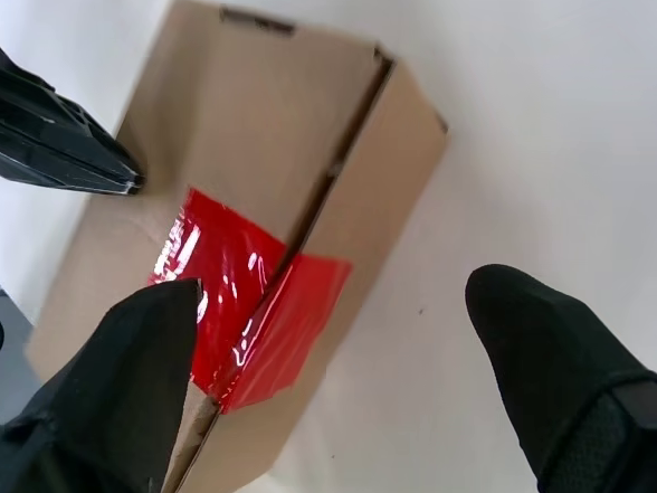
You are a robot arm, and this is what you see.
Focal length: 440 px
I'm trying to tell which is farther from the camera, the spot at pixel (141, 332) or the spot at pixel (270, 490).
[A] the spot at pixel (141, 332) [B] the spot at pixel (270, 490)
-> B
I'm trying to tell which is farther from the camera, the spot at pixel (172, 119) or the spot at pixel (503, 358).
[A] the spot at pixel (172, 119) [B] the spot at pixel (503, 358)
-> A
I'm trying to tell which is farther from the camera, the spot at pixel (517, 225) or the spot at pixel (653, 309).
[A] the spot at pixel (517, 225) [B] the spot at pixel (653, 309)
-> A
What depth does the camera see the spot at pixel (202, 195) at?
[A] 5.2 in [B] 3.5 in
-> A
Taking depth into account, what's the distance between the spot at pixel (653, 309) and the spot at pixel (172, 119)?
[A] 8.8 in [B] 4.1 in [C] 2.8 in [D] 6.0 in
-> D
